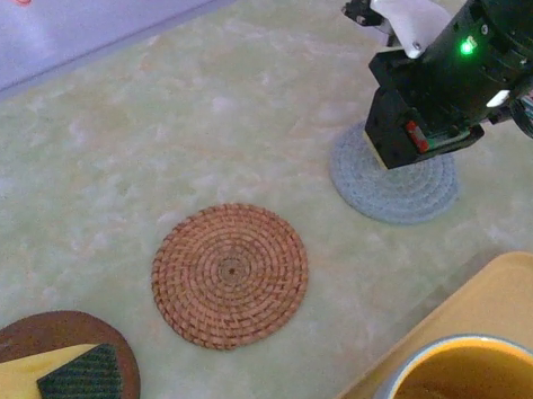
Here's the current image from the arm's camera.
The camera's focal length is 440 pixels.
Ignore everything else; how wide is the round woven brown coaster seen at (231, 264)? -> about 0.107m
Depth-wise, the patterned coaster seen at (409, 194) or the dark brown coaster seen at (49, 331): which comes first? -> the dark brown coaster
